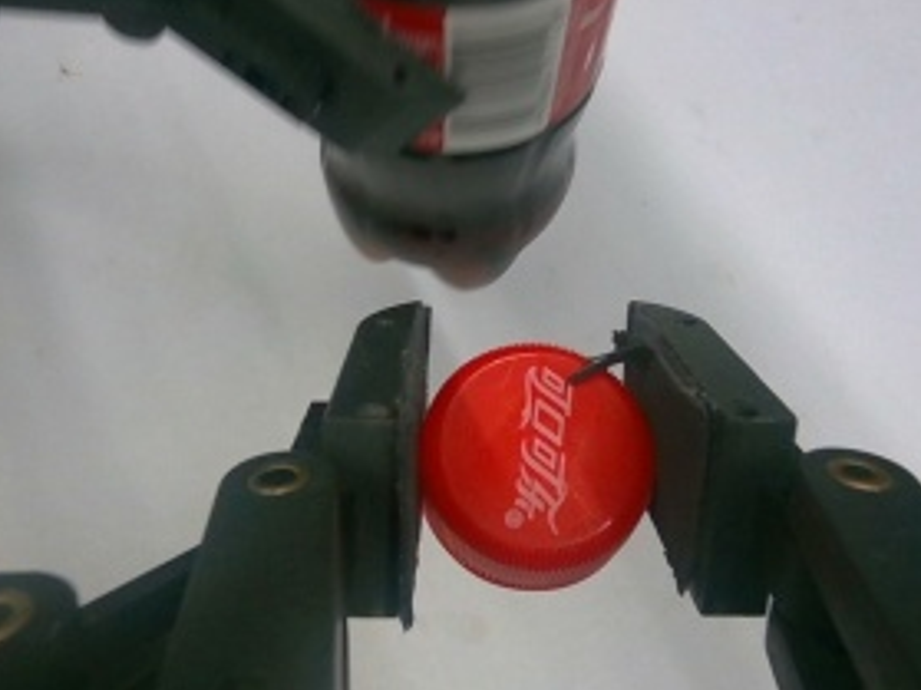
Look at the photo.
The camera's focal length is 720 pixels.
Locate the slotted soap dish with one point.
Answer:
No slotted soap dish in view.
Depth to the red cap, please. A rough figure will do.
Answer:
7 cm.
